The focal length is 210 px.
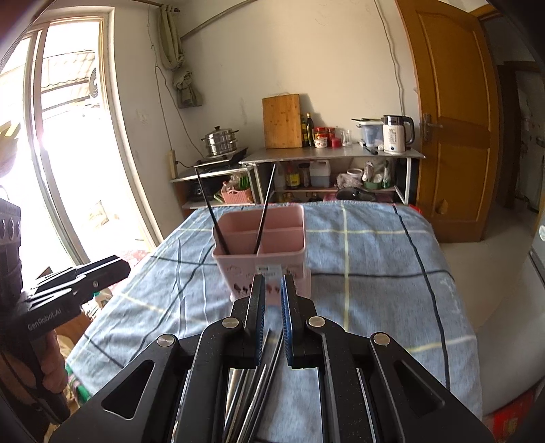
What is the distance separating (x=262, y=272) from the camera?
0.320 meters

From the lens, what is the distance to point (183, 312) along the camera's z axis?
0.358 m

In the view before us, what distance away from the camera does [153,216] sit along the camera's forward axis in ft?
4.733

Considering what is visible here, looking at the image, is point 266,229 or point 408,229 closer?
point 266,229

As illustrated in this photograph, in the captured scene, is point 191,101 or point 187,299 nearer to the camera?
point 187,299

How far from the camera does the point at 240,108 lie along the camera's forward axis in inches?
61.87

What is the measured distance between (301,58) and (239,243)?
1.632 m

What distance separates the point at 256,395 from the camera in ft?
0.695

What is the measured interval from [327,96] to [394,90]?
21.95 inches

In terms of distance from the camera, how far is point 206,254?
0.514 meters

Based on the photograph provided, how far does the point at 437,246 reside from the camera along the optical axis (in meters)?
0.376

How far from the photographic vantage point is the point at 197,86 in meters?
1.517

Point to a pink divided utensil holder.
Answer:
(262,252)

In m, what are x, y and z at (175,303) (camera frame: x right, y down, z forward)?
(-0.197, 0.154, 0.381)

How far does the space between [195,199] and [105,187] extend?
95.55 inches

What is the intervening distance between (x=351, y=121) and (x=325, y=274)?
1452mm

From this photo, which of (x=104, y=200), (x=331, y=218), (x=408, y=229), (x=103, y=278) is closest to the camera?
(x=103, y=278)

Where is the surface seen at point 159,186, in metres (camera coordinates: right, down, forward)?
(-0.872, -0.331, 1.450)
